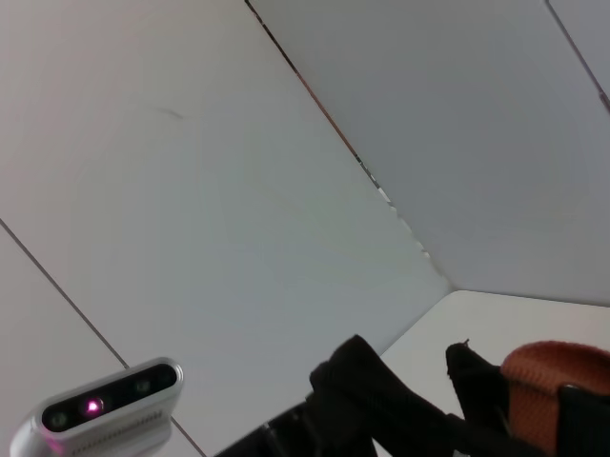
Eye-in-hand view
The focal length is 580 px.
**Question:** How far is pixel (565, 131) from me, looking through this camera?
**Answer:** 454 millimetres

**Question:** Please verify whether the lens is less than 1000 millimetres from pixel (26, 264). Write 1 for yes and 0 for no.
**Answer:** 1

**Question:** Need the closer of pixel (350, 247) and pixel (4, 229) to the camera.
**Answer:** pixel (4, 229)

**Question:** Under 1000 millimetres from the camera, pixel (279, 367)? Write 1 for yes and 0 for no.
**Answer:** 1

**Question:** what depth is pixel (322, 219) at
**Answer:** 767 millimetres

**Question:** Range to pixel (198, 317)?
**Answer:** 727 millimetres

